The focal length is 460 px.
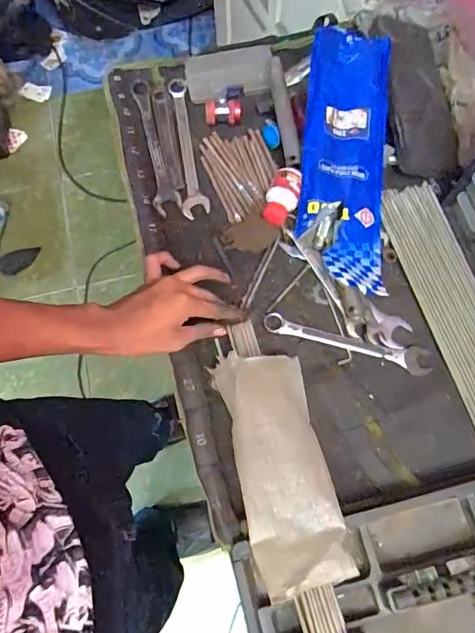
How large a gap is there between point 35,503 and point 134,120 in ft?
1.697

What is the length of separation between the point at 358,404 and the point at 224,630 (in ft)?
3.066

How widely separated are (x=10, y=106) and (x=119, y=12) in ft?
1.610

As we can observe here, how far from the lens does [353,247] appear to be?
0.562 metres

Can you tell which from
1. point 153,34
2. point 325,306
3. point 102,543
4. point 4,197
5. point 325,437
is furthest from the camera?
point 153,34

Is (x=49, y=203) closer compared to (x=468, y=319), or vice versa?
(x=468, y=319)

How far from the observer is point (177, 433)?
3.943ft

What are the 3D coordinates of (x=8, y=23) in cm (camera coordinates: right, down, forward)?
(-75.3, -96.2, 150.6)

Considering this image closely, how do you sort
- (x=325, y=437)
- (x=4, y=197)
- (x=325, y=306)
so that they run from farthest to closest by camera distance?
(x=4, y=197) > (x=325, y=306) > (x=325, y=437)

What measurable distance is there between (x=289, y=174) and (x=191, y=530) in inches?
35.74

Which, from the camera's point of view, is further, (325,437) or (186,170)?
(186,170)

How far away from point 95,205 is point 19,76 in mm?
613

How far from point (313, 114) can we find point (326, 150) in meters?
0.049

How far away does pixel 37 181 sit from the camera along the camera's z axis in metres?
1.480

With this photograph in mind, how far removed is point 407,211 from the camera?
585 millimetres

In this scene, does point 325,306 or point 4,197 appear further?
point 4,197

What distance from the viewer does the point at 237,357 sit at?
0.500 metres

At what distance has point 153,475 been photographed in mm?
1241

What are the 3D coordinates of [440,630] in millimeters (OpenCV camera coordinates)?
(200, 309, 452)

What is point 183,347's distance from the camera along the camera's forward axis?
0.491m

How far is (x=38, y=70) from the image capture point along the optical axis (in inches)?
63.99

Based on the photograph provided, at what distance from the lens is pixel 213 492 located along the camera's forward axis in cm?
47.6

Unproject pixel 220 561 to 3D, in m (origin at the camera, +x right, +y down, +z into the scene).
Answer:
(-0.047, 0.657, 1.231)
